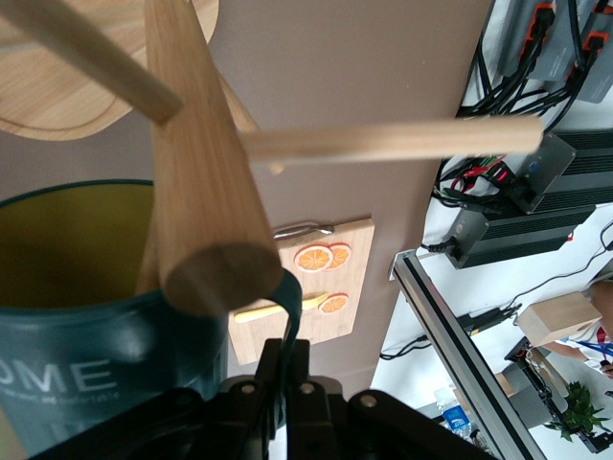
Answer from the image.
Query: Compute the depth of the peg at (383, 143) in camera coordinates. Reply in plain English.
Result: The peg at (383, 143) lies at roughly 9.6 cm from the camera.
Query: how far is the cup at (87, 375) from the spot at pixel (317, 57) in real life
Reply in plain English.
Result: A string stretched from the spot at pixel (317, 57) to the cup at (87, 375) would measure 33.0 cm.
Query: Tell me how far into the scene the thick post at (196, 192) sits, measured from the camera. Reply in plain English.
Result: From the look of it, the thick post at (196, 192) is 8.0 cm from the camera.
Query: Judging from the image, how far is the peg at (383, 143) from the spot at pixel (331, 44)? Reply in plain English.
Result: As the crow flies, the peg at (383, 143) to the spot at pixel (331, 44) is 29.1 cm.
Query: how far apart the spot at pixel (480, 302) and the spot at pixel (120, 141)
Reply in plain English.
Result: The 3D distance between the spot at pixel (480, 302) and the spot at pixel (120, 141) comes to 91.1 cm.
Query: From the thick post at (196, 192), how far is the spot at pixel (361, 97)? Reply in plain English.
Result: The direct distance between the thick post at (196, 192) and the spot at pixel (361, 97) works out to 35.2 cm.
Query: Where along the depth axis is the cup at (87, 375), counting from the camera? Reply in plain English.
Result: The cup at (87, 375) has a depth from the camera of 9.8 cm.
